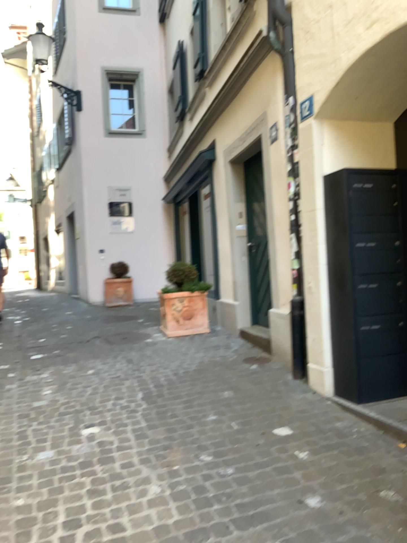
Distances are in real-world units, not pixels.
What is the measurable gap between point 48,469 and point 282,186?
9.42ft

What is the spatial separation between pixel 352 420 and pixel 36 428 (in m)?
2.17

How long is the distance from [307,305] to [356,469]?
4.92 feet

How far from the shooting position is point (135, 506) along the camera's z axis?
7.22ft

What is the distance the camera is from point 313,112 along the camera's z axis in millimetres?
3523

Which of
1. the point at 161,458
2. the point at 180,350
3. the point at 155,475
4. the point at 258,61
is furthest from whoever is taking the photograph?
the point at 180,350

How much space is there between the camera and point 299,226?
380 cm

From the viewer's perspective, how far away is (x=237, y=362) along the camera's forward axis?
174 inches

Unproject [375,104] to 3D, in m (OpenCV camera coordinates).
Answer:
(1.26, -1.23, 3.36)

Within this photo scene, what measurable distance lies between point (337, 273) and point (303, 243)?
0.44 m

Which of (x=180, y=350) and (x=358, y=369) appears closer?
(x=358, y=369)

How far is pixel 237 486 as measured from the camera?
2.34m

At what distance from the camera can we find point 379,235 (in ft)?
10.8

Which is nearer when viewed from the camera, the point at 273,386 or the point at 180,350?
the point at 273,386

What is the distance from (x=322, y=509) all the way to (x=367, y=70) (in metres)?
2.67

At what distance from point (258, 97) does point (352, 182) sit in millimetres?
1613

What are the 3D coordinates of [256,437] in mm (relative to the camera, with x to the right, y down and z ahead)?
(331, 1058, 2883)

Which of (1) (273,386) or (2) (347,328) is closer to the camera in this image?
(2) (347,328)

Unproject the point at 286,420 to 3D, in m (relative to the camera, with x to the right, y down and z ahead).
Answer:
(0.56, 1.03, 3.12)

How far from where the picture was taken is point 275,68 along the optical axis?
406 centimetres

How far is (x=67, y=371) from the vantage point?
4.38 metres

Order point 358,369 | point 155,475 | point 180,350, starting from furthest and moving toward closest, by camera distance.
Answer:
point 180,350
point 358,369
point 155,475

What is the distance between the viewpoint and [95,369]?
173 inches
